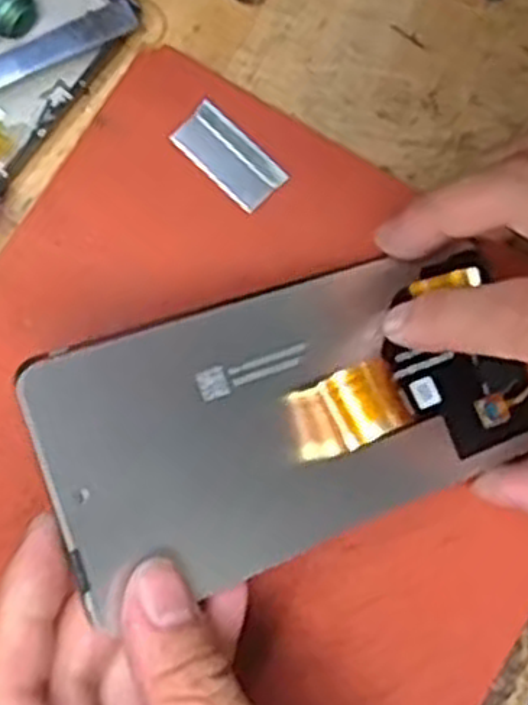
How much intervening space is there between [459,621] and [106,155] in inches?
7.43

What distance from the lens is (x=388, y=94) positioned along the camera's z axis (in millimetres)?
340

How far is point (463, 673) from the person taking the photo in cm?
31.4

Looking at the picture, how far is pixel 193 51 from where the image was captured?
13.14 inches

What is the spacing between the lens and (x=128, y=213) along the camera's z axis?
31.9cm

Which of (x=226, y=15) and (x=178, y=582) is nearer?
(x=178, y=582)

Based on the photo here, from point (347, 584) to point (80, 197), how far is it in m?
0.152

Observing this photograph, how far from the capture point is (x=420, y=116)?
0.341 metres

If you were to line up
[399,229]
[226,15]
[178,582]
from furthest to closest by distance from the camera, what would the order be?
[226,15]
[399,229]
[178,582]

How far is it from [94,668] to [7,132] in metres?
0.176

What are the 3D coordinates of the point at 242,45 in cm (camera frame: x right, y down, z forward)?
(-0.8, -10.9, 33.6)

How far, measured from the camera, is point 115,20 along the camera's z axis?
12.37 inches

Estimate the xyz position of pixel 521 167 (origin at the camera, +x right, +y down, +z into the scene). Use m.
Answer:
(0.070, -0.051, 0.268)

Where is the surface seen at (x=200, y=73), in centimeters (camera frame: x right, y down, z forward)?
(-2.2, -9.8, 33.1)

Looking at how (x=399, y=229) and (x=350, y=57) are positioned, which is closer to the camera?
(x=399, y=229)

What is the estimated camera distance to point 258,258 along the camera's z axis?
1.052ft

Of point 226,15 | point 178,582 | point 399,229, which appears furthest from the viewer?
point 226,15

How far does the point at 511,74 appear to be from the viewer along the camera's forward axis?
347mm

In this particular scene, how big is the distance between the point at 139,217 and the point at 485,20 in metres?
0.145

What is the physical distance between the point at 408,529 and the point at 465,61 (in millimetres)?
164

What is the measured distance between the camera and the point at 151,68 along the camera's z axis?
32.7 cm

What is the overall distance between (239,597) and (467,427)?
0.301ft
